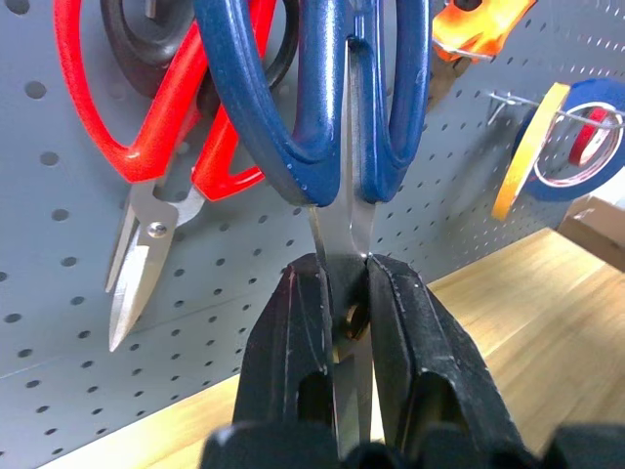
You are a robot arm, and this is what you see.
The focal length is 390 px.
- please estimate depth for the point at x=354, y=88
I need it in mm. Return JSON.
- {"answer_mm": 93}
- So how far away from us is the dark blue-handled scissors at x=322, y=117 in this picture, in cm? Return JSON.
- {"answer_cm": 8.1}
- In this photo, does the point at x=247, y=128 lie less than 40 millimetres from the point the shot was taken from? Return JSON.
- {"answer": false}
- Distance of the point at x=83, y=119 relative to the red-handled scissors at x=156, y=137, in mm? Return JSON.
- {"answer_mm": 22}
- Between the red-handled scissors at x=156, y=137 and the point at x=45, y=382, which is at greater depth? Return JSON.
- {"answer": "point at x=45, y=382"}
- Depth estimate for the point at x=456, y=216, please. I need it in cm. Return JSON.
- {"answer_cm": 37.2}
